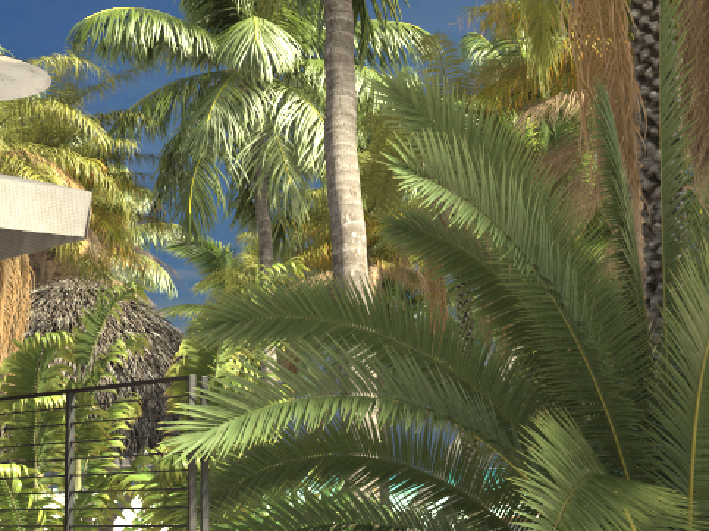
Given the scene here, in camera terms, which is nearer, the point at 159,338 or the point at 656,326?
the point at 656,326

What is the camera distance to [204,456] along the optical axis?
5.22 metres

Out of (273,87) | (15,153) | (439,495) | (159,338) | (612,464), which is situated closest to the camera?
(612,464)

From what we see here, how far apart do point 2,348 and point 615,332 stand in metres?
16.8

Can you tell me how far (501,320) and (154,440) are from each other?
1671 centimetres

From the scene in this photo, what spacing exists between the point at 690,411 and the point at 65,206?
2.88m

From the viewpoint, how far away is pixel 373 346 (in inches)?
260

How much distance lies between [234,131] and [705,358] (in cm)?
2591

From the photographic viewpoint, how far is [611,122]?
737 centimetres

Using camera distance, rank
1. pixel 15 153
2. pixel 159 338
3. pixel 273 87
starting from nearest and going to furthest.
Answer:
pixel 15 153 → pixel 159 338 → pixel 273 87

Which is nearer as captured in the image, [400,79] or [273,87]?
[400,79]

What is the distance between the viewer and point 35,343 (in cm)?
1418

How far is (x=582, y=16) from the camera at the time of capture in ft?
27.3

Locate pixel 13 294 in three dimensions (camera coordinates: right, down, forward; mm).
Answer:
(-5456, 444, 21808)

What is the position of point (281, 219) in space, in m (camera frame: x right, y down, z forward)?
(-1.83, -1.18, 33.24)

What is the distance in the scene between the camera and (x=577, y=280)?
6.46 meters

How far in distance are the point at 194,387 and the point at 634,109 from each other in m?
15.8

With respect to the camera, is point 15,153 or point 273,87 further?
point 273,87

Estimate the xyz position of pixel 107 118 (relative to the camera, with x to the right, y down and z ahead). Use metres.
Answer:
(-5.75, -3.48, 31.29)

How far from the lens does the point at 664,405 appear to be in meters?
6.34

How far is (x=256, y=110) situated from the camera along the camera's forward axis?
104ft

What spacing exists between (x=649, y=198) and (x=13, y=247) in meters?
4.31

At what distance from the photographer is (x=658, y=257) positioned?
868cm
